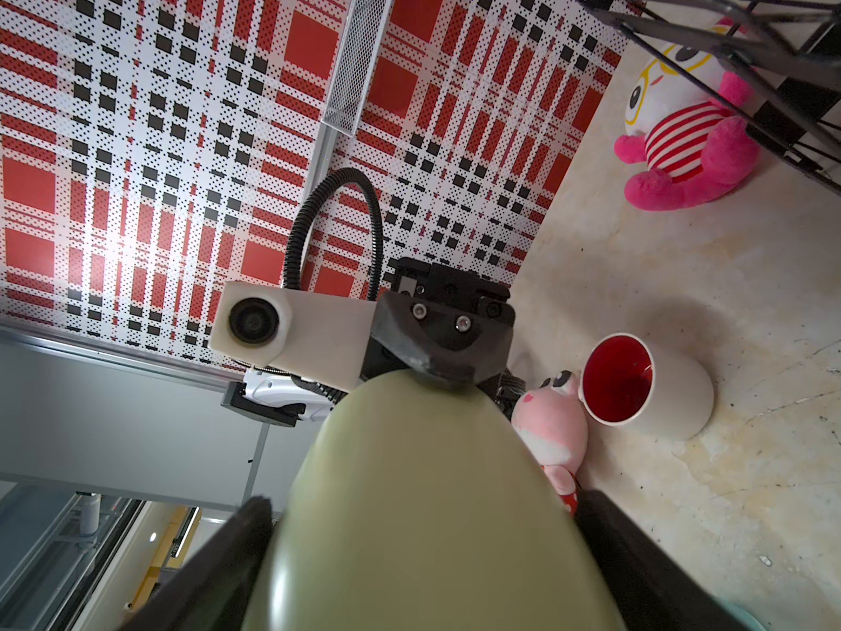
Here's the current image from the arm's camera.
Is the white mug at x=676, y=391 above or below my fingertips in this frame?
Above
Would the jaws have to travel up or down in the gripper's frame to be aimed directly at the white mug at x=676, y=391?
Down
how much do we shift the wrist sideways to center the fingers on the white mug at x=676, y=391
Right: 0.215 m
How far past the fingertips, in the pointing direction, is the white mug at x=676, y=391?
0.191 m
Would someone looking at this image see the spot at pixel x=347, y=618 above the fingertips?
No
